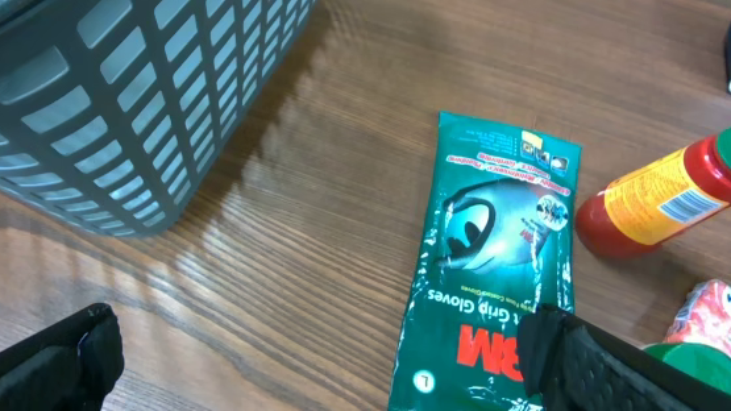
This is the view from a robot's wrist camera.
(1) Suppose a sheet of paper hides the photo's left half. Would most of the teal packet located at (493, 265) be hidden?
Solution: no
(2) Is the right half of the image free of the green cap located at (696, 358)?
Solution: no
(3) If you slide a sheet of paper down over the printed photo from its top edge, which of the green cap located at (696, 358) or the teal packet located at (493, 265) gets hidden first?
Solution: the teal packet
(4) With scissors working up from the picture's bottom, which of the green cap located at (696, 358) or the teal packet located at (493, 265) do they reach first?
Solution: the green cap
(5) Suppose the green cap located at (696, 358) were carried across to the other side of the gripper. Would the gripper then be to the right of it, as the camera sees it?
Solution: yes
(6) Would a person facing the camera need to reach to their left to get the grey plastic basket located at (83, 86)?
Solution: no
